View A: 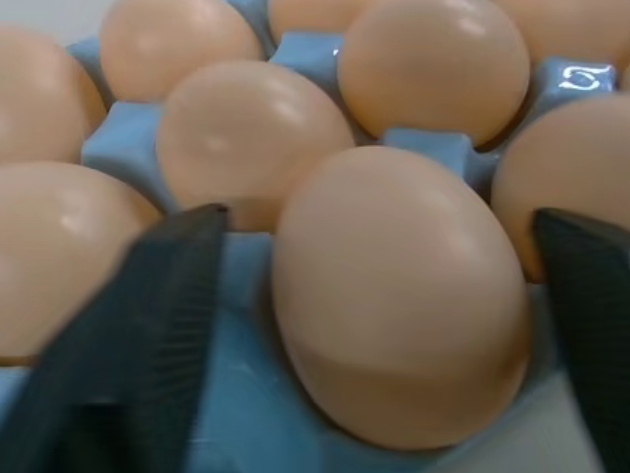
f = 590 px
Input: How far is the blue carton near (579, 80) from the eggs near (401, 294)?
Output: 7.9 centimeters
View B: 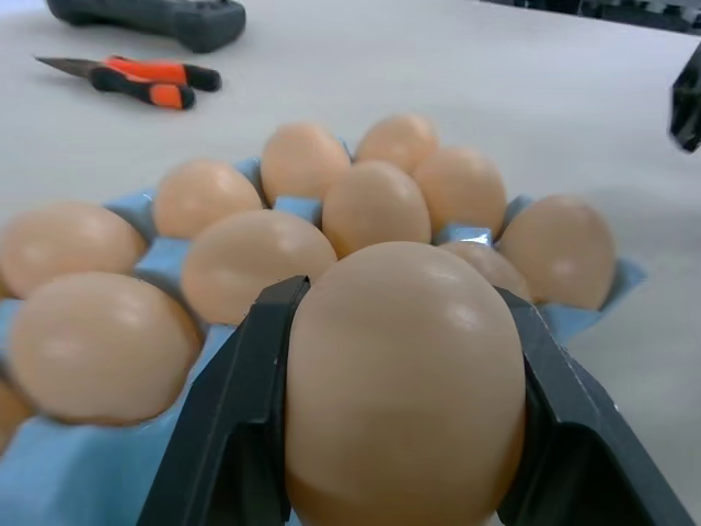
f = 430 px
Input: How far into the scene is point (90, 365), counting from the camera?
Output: 9.5 centimeters
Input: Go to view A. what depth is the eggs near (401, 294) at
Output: 8.3 centimeters
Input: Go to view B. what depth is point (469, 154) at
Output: 16.4 centimeters
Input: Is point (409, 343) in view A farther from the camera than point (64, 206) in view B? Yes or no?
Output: no
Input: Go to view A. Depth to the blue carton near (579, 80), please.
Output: 12.8 centimeters
